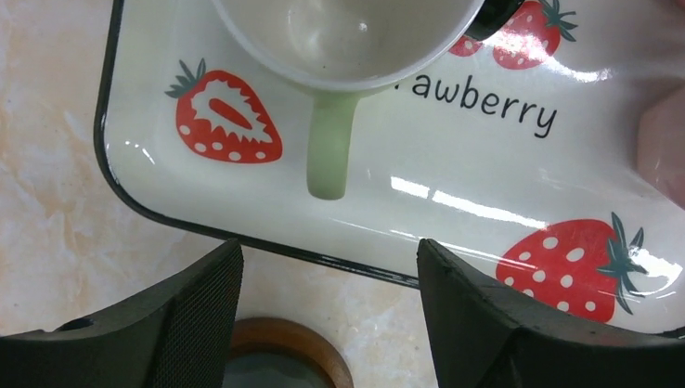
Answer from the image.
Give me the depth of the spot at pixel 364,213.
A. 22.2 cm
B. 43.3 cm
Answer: A
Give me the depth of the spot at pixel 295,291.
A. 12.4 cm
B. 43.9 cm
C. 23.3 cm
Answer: C
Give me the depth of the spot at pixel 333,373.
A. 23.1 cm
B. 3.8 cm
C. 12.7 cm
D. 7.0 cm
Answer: A
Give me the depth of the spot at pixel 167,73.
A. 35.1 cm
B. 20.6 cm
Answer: B
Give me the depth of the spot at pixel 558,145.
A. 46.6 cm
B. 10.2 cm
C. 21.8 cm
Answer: C
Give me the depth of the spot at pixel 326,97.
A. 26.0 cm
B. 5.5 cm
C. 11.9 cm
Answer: C
